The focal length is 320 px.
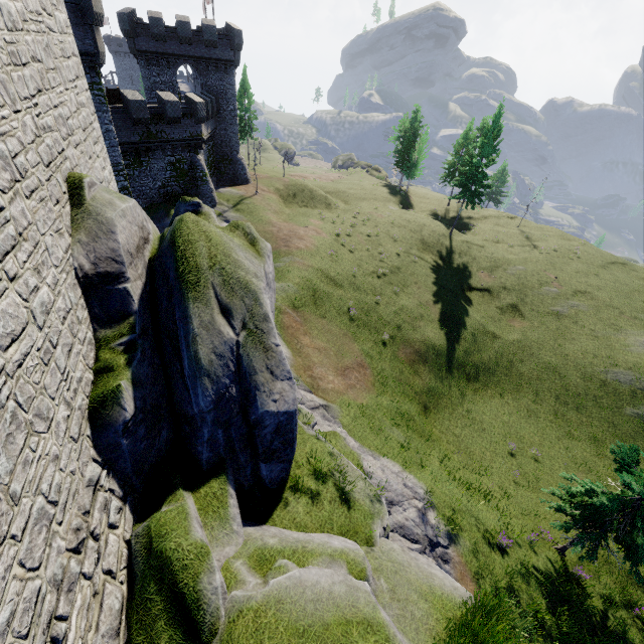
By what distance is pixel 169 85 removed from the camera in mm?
35719

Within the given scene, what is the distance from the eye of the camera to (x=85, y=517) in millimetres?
5270

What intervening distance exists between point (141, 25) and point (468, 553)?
163ft

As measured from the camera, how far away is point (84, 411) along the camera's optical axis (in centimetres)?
599

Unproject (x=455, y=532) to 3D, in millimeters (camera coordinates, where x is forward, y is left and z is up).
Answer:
(13820, -5722, -9048)

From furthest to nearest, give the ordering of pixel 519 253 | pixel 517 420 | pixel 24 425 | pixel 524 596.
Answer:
pixel 519 253 → pixel 517 420 → pixel 524 596 → pixel 24 425

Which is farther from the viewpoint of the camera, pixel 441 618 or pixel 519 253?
pixel 519 253

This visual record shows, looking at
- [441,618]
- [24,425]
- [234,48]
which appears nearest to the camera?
[24,425]

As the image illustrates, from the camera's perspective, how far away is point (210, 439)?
752 centimetres

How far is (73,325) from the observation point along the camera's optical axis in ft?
20.1

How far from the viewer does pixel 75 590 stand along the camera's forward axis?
4.62 meters

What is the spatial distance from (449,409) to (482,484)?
22.1ft

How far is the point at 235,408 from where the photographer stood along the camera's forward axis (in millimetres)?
7977

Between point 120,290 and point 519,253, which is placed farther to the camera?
point 519,253

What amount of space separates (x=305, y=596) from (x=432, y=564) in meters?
4.95

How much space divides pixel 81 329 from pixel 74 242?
1.84 metres

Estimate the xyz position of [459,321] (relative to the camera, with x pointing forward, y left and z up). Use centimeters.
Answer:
(3127, -1334, 5)

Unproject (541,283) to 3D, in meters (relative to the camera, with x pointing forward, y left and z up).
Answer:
(37.19, -25.39, 4.47)

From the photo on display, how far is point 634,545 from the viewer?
12.0 m

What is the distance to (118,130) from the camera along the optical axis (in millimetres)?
26750

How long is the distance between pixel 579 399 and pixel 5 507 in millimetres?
33315

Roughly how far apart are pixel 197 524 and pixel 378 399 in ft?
52.8

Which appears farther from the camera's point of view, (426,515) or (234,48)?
(234,48)
